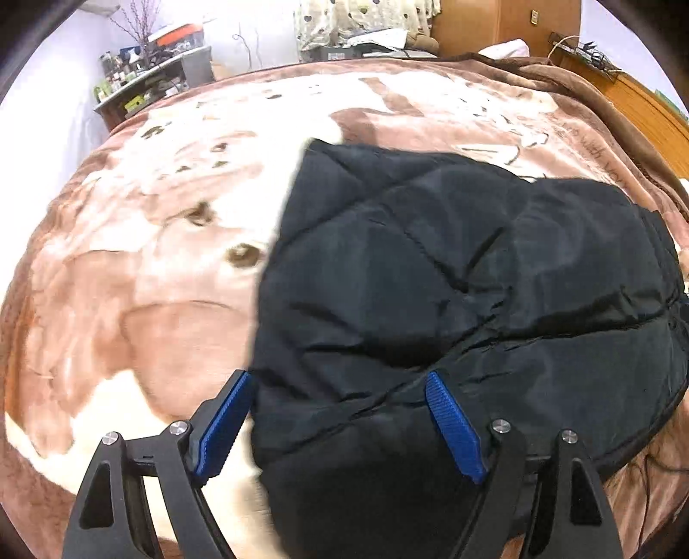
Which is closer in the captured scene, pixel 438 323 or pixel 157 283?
pixel 438 323

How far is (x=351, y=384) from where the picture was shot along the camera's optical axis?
0.13m

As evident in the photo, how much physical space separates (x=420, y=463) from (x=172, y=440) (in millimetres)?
98

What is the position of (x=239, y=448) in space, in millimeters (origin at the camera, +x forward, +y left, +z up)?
(164, 76, -110)

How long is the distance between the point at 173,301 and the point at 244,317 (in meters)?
0.09

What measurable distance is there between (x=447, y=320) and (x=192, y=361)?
20.2 cm

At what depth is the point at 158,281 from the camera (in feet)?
0.79

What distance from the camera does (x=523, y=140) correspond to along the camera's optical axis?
34.3 cm

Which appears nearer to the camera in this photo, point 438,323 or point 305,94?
point 438,323

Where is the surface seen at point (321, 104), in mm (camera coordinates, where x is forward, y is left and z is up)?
(422, 42, 388)

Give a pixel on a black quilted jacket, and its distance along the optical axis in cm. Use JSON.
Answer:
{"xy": [452, 279], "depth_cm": 14.0}

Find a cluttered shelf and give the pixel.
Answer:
[146,81]

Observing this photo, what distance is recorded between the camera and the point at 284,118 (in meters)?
0.40

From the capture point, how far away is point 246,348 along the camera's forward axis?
206 mm

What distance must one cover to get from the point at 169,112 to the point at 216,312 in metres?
0.77

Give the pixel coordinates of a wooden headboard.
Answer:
[646,107]

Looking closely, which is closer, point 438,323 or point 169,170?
point 438,323

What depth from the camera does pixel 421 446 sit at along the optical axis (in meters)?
0.10

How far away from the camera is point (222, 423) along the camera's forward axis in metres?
0.08

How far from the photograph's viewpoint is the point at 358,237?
145 mm
